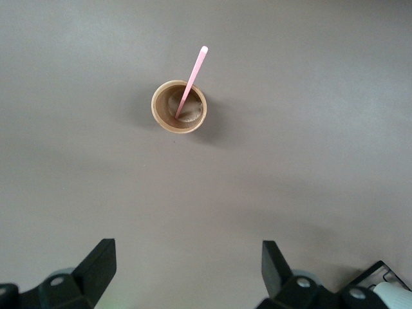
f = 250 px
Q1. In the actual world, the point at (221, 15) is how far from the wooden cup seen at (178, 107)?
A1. Approx. 19.2 cm.

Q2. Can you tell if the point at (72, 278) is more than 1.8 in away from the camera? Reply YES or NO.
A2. YES.

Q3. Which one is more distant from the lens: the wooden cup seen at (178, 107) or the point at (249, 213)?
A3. The point at (249, 213).

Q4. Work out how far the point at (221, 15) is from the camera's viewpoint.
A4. Approx. 45.9 cm.

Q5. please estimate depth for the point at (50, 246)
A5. Approx. 57.3 cm.

